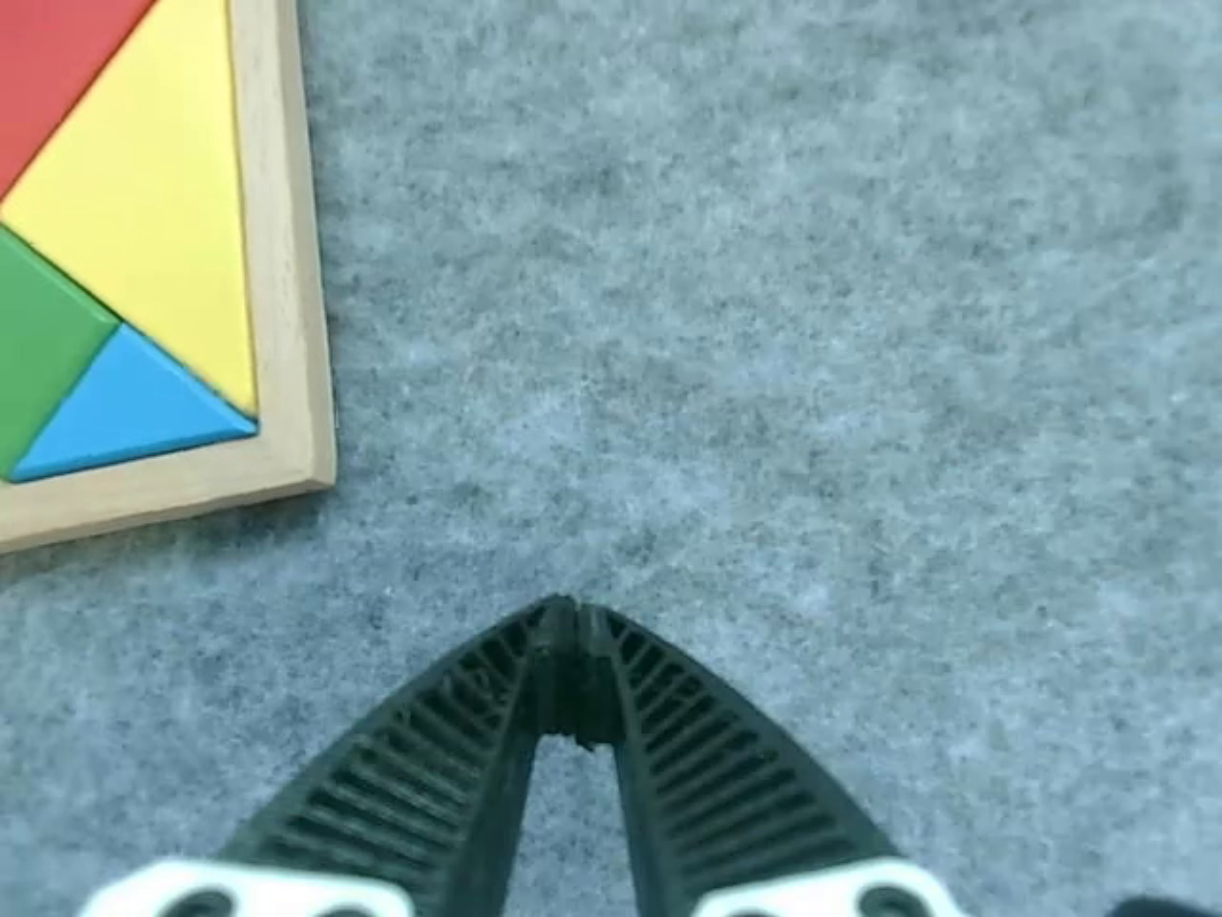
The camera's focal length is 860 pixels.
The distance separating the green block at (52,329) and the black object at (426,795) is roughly 0.120 m.
